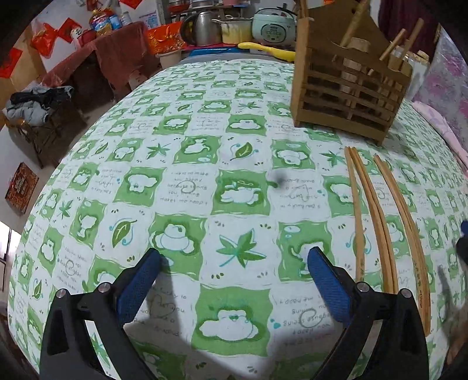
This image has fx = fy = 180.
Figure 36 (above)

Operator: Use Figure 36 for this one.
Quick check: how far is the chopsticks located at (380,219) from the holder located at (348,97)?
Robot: 5.5 inches
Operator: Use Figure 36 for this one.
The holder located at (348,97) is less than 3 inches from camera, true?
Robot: no
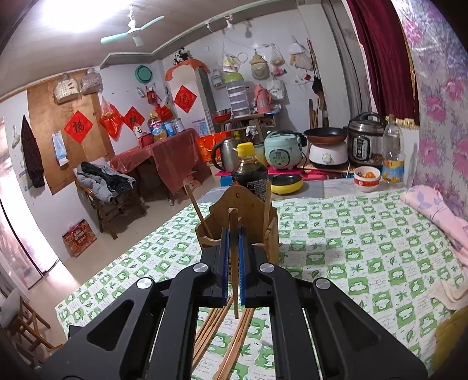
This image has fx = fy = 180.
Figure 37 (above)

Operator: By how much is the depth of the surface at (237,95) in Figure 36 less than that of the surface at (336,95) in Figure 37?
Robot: 58.4 inches
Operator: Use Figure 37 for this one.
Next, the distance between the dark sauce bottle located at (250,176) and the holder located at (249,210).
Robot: 2.6 inches
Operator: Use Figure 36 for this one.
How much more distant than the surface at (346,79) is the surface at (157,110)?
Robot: 3.6 inches
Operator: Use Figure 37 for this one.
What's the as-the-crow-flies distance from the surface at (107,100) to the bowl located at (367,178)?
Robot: 116.8 inches
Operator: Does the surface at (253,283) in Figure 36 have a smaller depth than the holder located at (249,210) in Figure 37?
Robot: yes
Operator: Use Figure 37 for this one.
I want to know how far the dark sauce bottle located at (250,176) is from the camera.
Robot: 13.2 inches
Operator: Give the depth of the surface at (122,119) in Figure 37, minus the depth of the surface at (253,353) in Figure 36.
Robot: 83.6 inches
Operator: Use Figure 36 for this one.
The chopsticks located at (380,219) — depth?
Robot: 4.8 inches
